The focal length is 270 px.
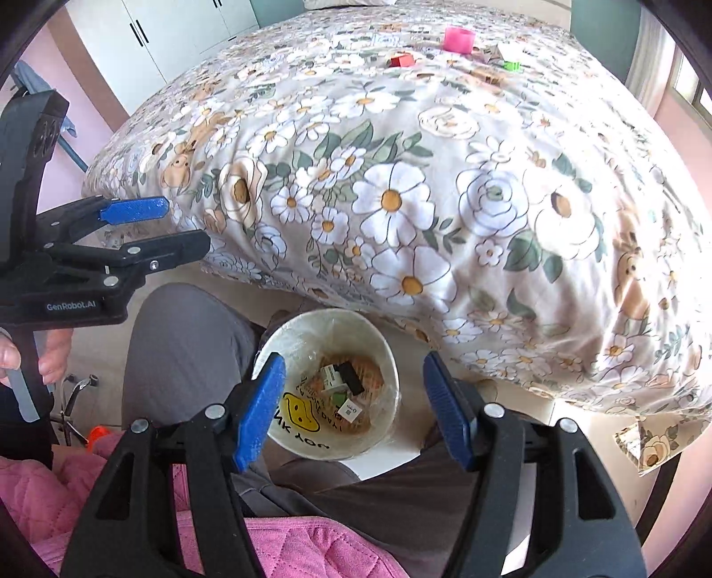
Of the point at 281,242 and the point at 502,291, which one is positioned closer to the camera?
the point at 502,291

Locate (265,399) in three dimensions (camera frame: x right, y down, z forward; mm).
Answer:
(-33, 41, 95)

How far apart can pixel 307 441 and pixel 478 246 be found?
16.97 inches

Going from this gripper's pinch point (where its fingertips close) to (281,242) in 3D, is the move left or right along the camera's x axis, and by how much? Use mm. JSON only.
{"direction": "left", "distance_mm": 82}

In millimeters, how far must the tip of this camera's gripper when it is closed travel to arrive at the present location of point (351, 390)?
545

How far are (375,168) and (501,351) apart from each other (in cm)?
25.9

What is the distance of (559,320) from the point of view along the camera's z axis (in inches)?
7.47

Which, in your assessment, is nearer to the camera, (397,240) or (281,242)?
(397,240)

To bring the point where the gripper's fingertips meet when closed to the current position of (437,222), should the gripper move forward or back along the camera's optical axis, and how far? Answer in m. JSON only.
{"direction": "forward", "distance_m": 0.083}

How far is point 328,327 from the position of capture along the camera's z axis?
0.506 meters

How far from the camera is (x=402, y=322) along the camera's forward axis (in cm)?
39.8

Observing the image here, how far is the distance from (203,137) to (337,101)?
22.6cm

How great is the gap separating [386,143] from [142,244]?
22.0 cm

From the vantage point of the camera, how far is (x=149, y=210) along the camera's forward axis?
16.8 cm

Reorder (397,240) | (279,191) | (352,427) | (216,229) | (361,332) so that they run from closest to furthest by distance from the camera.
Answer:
1. (397,240)
2. (279,191)
3. (216,229)
4. (361,332)
5. (352,427)

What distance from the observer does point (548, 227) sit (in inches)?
7.01

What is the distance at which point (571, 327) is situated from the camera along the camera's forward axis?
18.4 cm

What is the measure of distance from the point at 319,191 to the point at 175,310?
10.68 inches

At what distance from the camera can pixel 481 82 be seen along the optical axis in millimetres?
294

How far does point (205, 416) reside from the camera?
72 mm

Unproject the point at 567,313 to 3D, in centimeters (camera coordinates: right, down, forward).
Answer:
(18.4, 1.9, 18.1)

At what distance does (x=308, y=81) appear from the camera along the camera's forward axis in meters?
0.349

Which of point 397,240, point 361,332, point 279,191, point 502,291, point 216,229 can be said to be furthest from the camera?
point 361,332

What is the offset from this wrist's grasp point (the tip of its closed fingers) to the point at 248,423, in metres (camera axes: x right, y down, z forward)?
(-0.035, 0.007, -0.053)

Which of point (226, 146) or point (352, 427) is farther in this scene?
point (352, 427)

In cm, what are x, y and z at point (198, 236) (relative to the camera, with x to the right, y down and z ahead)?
(-8.7, -3.1, 13.4)

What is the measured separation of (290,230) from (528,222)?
23.0 centimetres
